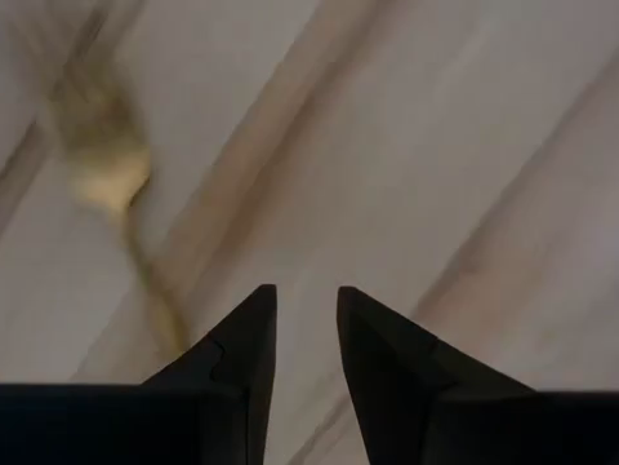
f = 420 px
Need depth of the spot at pixel [412, 76] from the camera. Use centimeters.
=> 14.0 centimeters
Which is the far one, the spot at pixel [35, 353] or the spot at pixel [414, 379]?
=> the spot at pixel [35, 353]
Find the depth of the spot at pixel [231, 213]. Use centimeters.
=> 13.8 centimeters
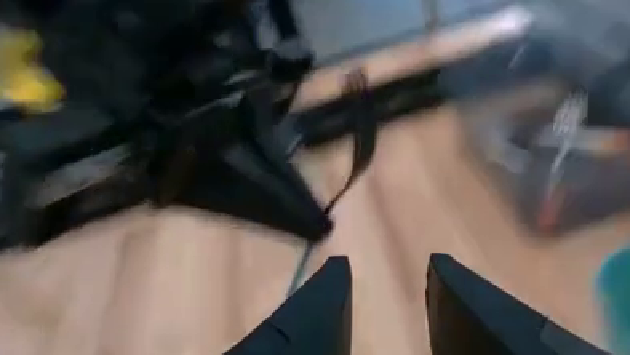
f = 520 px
Need depth of the spot at pixel [226, 123] from the camera. Use centimeters.
=> 23.3 centimeters
Which is the far one, the spot at pixel [509, 243] or the spot at pixel [311, 149]?
=> the spot at pixel [311, 149]
Find the depth of the spot at pixel [160, 32]. Use centimeters.
=> 22.0 centimeters
